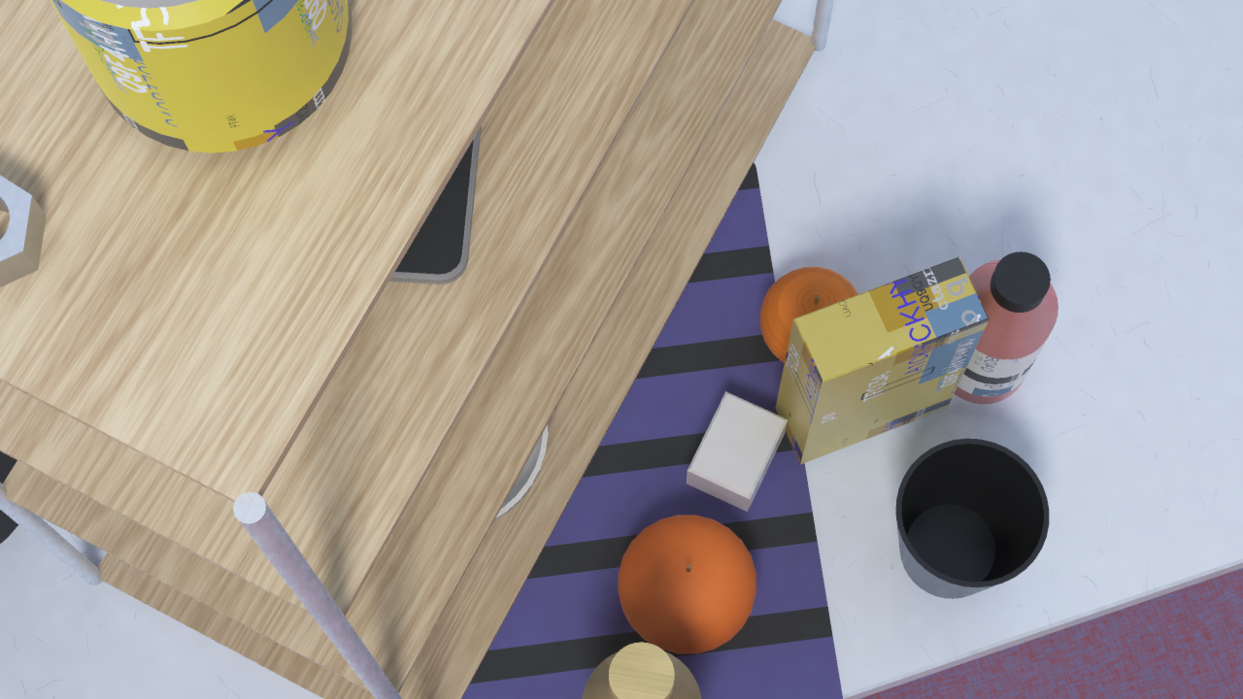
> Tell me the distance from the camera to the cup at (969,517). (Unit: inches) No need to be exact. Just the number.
48
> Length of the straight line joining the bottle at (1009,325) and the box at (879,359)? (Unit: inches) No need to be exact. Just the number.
4
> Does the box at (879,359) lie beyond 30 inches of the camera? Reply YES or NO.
YES
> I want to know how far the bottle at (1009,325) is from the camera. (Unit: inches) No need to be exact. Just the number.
44
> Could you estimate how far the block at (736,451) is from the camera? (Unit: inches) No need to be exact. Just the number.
47
